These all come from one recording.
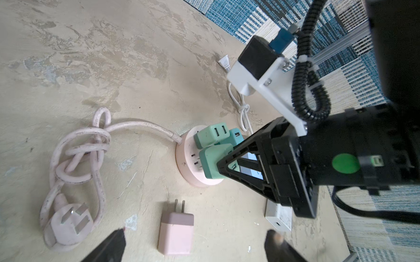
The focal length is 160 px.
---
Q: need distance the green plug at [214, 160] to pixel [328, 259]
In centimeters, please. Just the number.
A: 51.2
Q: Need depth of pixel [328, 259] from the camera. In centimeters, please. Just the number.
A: 48.2
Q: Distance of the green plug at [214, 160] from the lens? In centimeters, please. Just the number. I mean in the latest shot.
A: 22.3
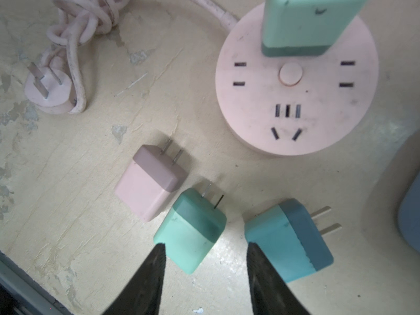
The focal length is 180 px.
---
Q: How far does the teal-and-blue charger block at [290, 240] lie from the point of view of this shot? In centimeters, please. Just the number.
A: 11.9
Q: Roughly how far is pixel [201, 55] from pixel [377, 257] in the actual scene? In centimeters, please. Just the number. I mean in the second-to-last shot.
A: 83.7
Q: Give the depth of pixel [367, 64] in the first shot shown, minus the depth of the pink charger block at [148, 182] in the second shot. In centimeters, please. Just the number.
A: 53.8
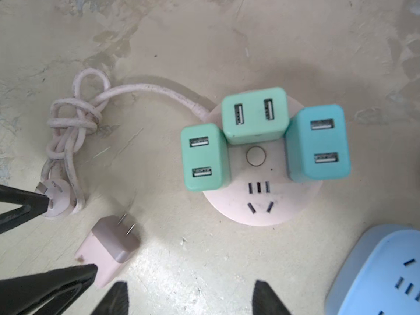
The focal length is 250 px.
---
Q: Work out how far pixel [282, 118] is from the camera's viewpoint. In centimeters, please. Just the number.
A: 15.3
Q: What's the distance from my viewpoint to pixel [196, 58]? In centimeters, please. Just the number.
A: 24.3
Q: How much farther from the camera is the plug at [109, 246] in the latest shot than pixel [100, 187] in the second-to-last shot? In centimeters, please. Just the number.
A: 3.9
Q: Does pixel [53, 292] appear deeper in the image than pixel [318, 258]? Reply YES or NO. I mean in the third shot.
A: NO
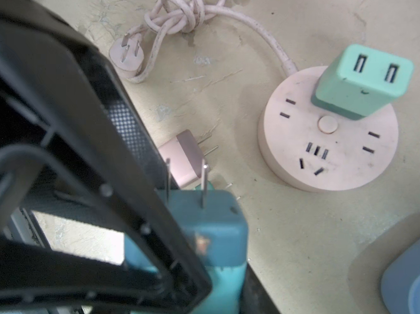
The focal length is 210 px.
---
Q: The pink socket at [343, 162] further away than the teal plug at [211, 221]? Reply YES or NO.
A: YES
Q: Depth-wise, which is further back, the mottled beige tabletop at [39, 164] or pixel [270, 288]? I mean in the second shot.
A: mottled beige tabletop at [39, 164]
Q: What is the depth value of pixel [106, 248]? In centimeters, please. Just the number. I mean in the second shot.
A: 17.2
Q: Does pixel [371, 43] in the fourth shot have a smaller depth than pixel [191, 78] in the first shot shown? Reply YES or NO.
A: YES
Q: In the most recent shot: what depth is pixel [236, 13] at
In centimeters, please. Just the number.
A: 22.2
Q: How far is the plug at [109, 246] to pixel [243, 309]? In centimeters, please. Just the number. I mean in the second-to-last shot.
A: 12.7
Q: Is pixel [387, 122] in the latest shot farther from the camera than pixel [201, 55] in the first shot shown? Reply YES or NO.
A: NO
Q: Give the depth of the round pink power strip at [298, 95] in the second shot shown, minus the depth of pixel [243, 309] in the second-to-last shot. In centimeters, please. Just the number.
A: -10.1
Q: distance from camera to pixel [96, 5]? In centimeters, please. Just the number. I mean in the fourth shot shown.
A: 25.4
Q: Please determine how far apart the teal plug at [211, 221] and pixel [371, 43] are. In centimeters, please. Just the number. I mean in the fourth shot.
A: 25.8
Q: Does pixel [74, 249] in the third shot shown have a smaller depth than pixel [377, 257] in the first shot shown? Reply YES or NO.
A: YES
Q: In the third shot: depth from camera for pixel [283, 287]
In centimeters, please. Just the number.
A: 21.4
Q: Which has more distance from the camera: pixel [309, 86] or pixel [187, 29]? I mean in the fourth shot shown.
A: pixel [187, 29]
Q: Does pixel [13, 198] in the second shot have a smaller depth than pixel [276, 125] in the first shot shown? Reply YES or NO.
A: NO
